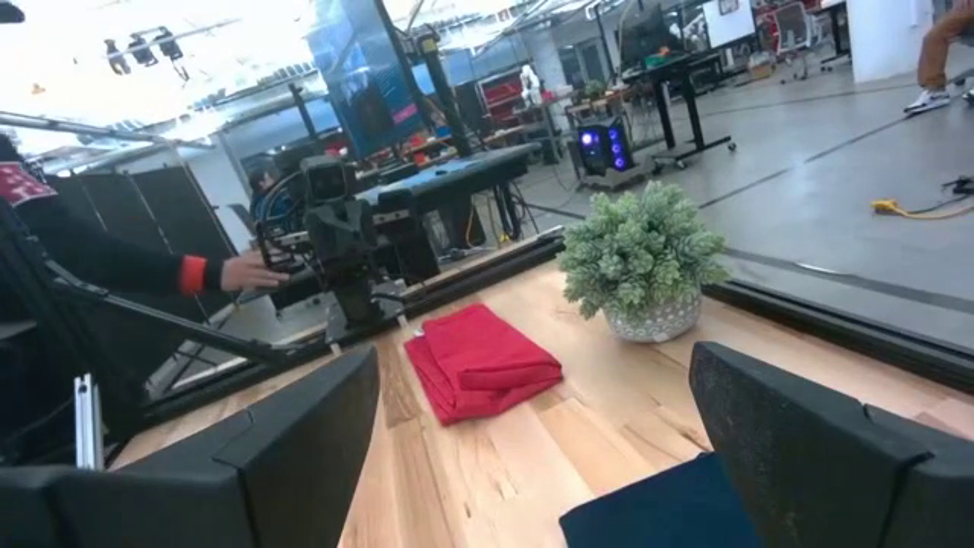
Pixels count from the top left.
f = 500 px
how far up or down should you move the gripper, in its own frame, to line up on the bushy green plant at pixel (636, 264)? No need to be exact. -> 8 cm down.
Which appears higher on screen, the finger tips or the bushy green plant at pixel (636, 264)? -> The bushy green plant at pixel (636, 264).
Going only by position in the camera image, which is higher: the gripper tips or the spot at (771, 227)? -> The spot at (771, 227).
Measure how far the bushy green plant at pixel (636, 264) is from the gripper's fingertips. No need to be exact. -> About 32 cm.
